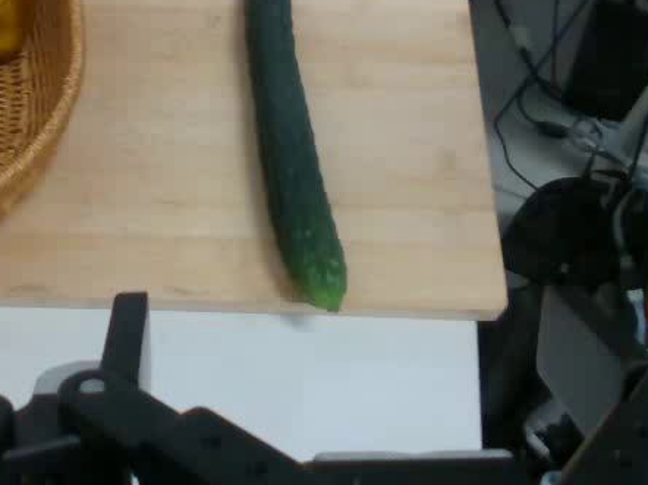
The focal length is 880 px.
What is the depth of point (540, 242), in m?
1.107
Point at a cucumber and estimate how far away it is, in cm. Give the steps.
Location: (293, 113)
Edge pixels: (253, 116), (307, 106)
Size in pixels = sqrt((307 - 253)^2 + (116 - 106)^2) = 55 px
Physical size: about 3.8 cm
Depth = focal length * physical size / size in pixels = 880 * 3.8 / 55 = 60.8 cm
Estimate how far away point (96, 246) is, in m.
0.578
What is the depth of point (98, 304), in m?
0.563
